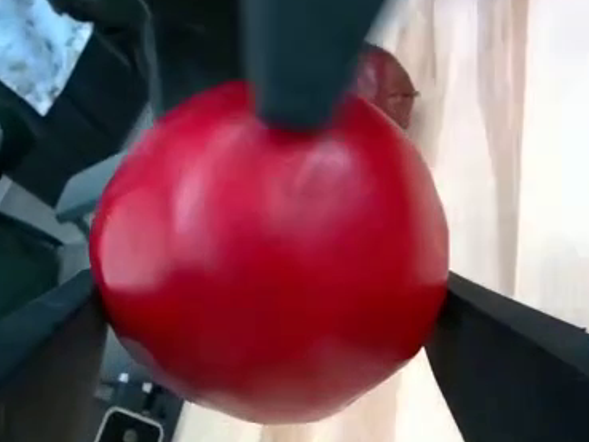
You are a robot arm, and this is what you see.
Q1. For my lab report, what is the width of the red tomato at column 270, row 235?
A. 4.6 inches
B. 2.4 inches
A1. B

Q2. Find the distance between the red tomato at column 270, row 235 and the camera.
A. 3.0 inches
B. 0.6 inches
C. 1.7 inches
D. 1.0 inches
A2. A

